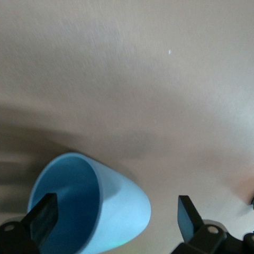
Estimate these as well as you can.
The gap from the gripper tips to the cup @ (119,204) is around 3 millimetres.
